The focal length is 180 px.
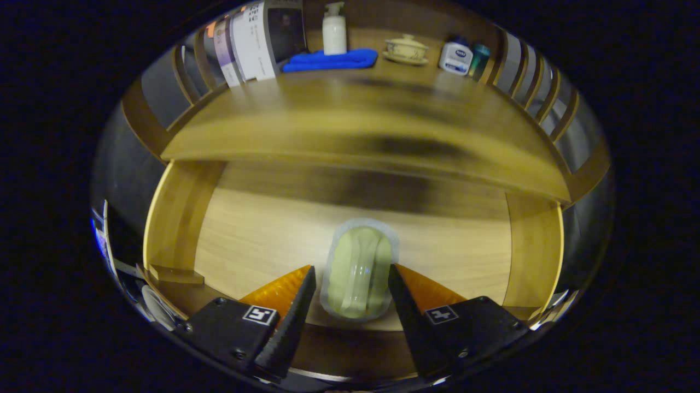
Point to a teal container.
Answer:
(479,59)

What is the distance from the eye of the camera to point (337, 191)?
8.59 inches

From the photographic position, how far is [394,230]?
0.636 feet

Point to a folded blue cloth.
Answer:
(331, 59)

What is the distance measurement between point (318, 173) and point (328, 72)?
16.9cm

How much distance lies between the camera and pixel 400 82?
162 millimetres

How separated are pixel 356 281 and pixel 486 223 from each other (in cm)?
20.2

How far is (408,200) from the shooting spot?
213 mm

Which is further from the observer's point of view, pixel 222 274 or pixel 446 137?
pixel 222 274

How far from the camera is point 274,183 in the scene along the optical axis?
0.22 m

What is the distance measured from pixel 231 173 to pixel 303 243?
18.5 cm

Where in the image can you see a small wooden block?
[176,274]

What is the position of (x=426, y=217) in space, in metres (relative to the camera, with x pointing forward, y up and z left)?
(0.202, -0.026, -0.087)

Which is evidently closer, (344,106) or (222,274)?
(344,106)

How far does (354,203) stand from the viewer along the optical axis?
210 mm

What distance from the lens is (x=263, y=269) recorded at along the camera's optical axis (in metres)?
0.17

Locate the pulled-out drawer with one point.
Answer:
(262,240)

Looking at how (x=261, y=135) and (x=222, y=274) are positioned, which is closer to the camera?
(x=261, y=135)

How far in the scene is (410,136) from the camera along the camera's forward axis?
0.11 metres

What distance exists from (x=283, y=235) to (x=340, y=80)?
0.22m

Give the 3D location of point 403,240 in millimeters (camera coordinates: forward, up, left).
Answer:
(188, -54, -55)

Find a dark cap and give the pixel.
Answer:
[457, 40]

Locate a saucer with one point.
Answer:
(406,61)
